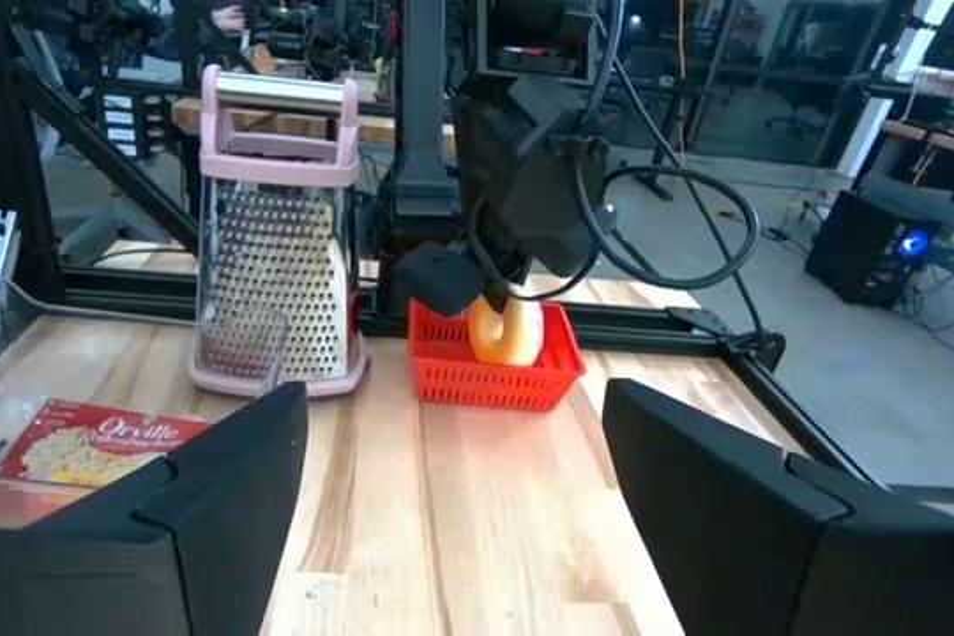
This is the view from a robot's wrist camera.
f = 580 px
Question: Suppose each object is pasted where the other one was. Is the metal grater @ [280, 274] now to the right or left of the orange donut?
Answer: Right.

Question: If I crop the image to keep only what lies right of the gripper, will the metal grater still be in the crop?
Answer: No.

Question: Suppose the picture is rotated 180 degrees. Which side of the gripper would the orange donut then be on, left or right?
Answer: Left.

